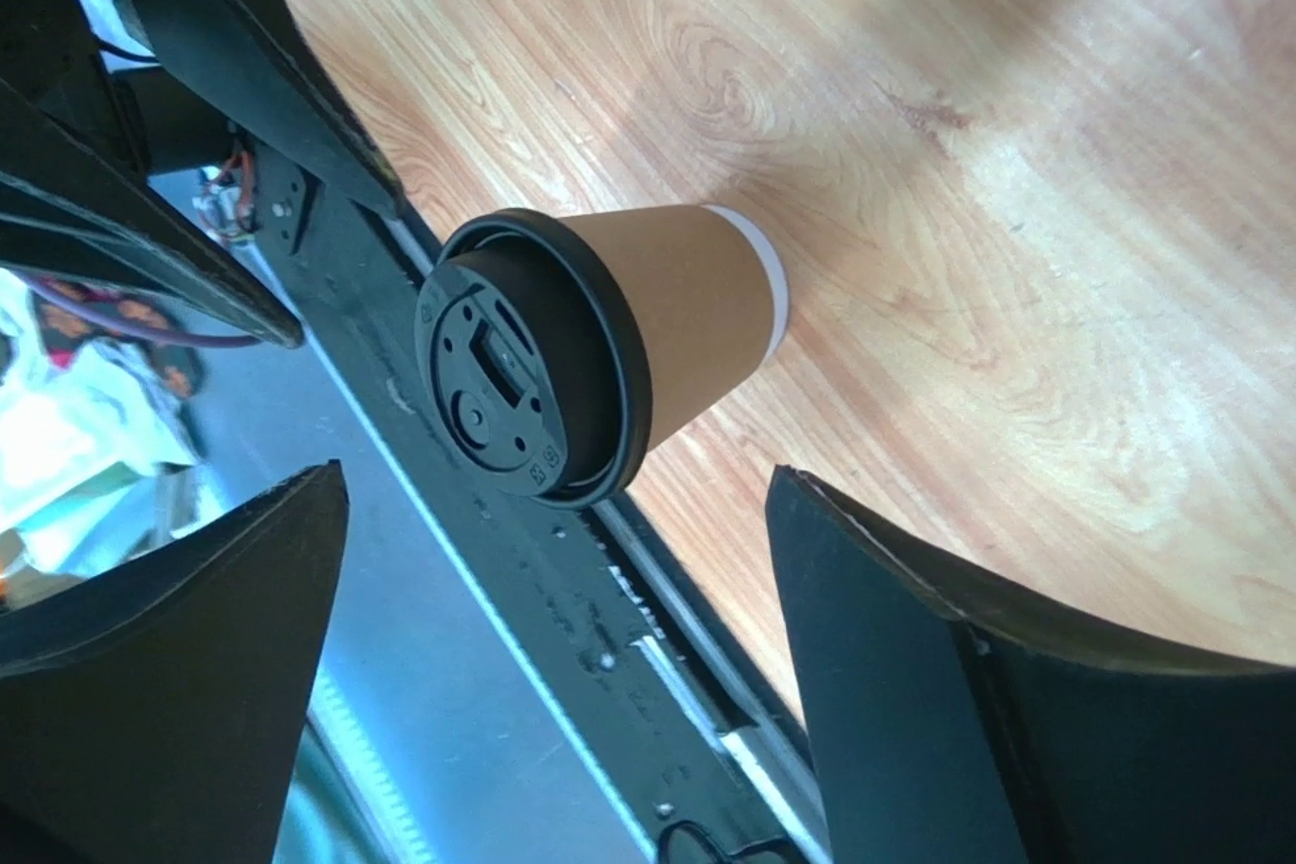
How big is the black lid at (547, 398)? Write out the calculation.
Actual size ≈ 8.6 cm
Endpoints: (479, 219), (588, 504)
Apparent size = √((588 - 479)² + (504 - 219)²) = 305 px
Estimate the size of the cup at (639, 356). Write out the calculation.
Actual size ≈ 11.4 cm
Endpoints: (420, 361), (772, 353)
Apparent size = √((772 - 420)² + (361 - 353)²) = 352 px
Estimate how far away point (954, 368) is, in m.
0.247
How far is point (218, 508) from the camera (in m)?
0.869
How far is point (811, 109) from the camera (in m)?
0.254
